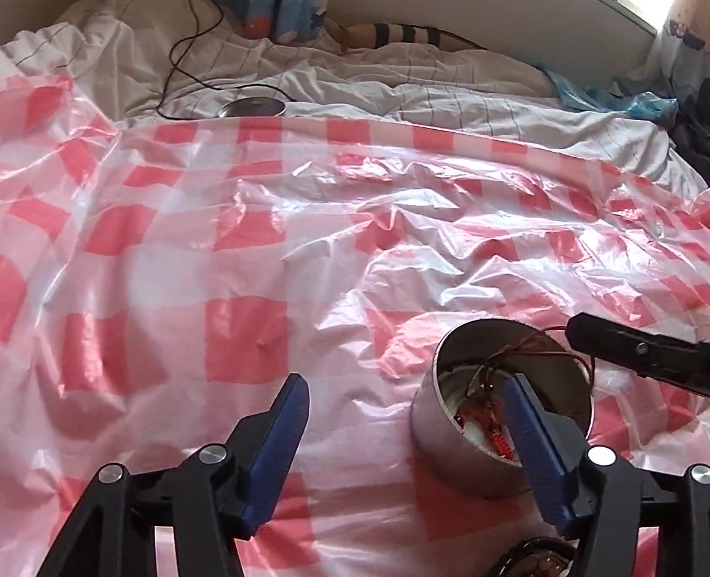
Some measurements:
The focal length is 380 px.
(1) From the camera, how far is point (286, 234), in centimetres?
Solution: 29 centimetres
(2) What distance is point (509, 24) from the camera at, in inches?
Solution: 32 inches
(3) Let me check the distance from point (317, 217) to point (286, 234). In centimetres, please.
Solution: 4 centimetres
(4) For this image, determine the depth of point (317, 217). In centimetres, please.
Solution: 32 centimetres
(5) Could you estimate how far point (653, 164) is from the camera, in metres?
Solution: 0.65 metres
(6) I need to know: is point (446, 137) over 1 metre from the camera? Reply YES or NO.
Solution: NO
